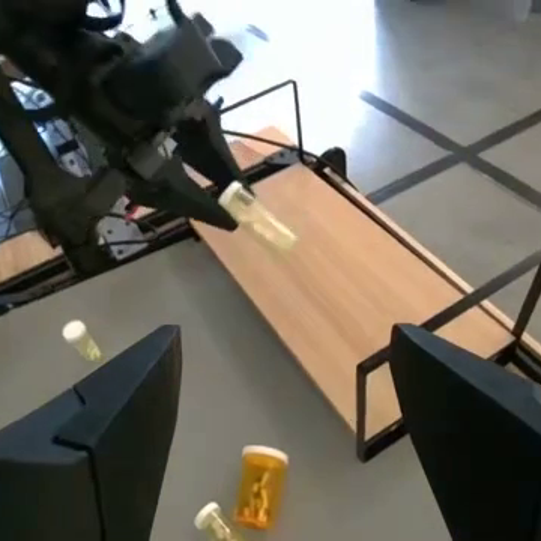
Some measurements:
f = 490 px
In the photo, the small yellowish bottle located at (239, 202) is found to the left of the gripper.
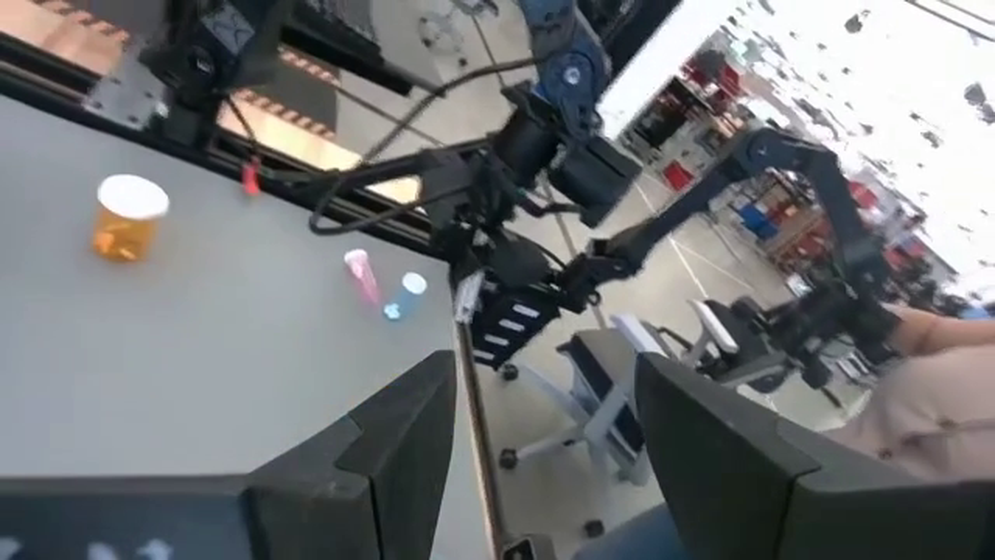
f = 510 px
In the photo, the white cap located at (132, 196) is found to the left of the gripper.
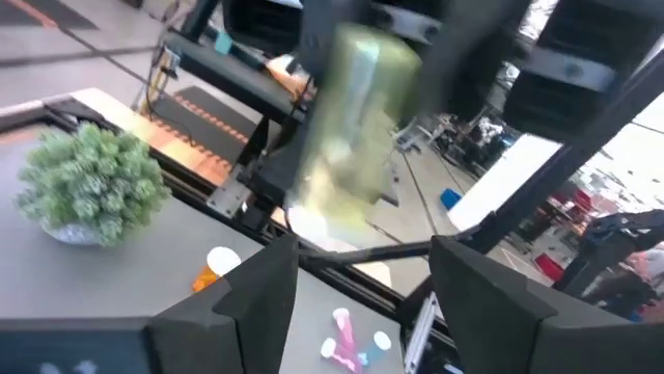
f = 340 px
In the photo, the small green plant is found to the left of the gripper.
